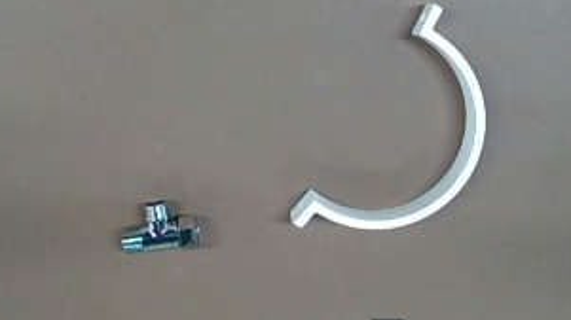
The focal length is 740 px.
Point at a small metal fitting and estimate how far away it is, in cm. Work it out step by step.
Position in the image: (165, 233)
Edge pixels: (130, 227), (198, 223)
Size in the image = √((198 − 130)² + (227 − 223)²) = 68 px
Physical size ≈ 5.4 cm
Distance = focal length × physical size / size in the image = 740 × 5.4 / 68 = 58.8 cm
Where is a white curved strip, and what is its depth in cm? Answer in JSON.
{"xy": [444, 192], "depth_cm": 55.3}
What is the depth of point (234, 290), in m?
0.58
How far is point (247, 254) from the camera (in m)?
0.57
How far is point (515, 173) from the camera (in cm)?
56.6
